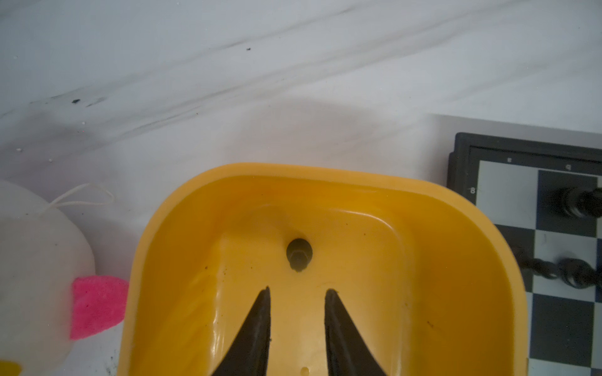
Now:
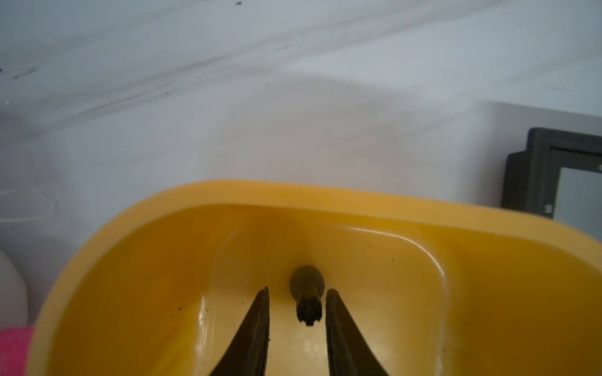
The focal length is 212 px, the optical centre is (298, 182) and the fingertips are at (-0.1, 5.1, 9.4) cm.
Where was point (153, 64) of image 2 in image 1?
[186, 93]
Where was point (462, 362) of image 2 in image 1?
[419, 311]
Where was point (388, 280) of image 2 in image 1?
[361, 250]
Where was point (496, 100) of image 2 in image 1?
[439, 113]
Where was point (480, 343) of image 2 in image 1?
[429, 293]
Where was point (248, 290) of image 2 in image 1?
[254, 258]
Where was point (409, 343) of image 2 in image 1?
[380, 300]
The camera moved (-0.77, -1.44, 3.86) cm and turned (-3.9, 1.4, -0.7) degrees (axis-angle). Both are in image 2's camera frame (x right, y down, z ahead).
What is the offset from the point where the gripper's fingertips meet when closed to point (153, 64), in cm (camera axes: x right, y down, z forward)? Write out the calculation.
In image 1: (186, 93)
Lens distortion: small
Without the rotation = (186, 93) rotated by (3.9, -1.4, 0.7) degrees = (177, 73)
Disparity in x = 177 − 153 = 24 px
Pixels from centre = 177 − 298 = -121 px
Depth = (focal length × move right − pixels from centre × move ahead) ÷ disparity = (212 × (-0.77) − (-121) × 3.86) ÷ 24 = (-163.24 − (-467.06)) ÷ 24 = 303.82 ÷ 24 = 12.7 cm
Right of the camera ≈ -8.7 cm
Down from the camera ≈ -6.7 cm
From the fingertips = (right, down, depth) − fingertips = (-8.7, -6.7, 12.7) − (-0.1, 5.1, 9.4) = (-8.6, -11.8, 3.3) cm
Would closing now pinch that exact spot? no
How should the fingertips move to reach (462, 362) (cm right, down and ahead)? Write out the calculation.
In image 1: (419, 311)
Lens distortion: small
Without the rotation = (419, 311) rotated by (3.9, -1.4, 0.7) degrees = (406, 292)
Disparity in y = 292 − 362 = -70 px
Pixels from centre = 292 − 182 = 110 px
Depth = (focal length × move down − pixels from centre × move ahead) ÷ disparity = (212 × (-1.44) − 110 × 3.86) ÷ (-70) = (-305.28 − 424.6) ÷ (-70) = -729.88 ÷ (-70) = 10.4 cm
Right of the camera ≈ 8.1 cm
Down from the camera ≈ 8.3 cm
From the fingertips = (right, down, depth) − fingertips = (8.1, 8.3, 10.4) − (-0.1, 5.1, 9.4) = (8.2, 3.2, 1.0) cm
Would closing now pinch that exact spot? no
